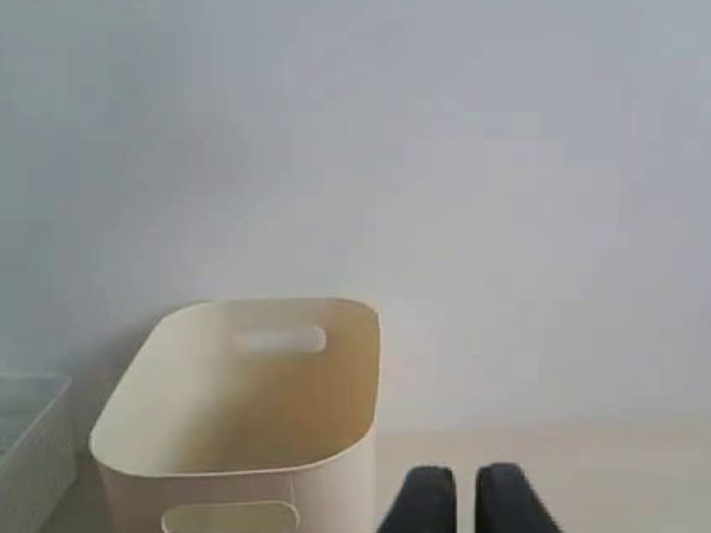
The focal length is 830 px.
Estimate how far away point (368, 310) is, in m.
0.677
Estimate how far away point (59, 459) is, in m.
0.683
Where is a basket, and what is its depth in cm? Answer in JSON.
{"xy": [234, 432], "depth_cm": 73.0}
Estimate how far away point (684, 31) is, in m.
0.630
